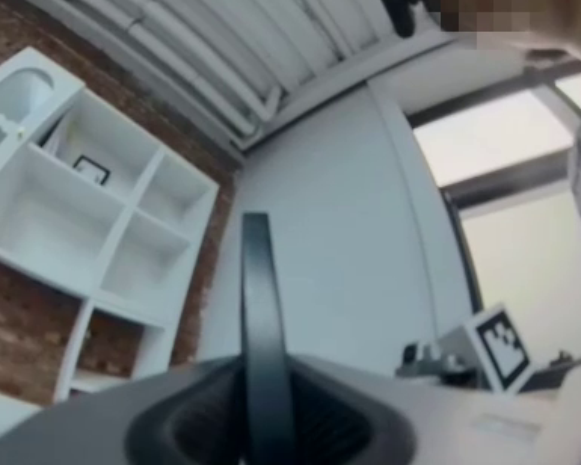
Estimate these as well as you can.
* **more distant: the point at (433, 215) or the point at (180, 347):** point at (180, 347)
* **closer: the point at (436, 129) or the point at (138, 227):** point at (138, 227)
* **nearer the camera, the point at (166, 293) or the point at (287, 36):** point at (166, 293)
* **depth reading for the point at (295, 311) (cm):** 83
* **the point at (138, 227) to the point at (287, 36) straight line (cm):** 149
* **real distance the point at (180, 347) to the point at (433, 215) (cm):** 119
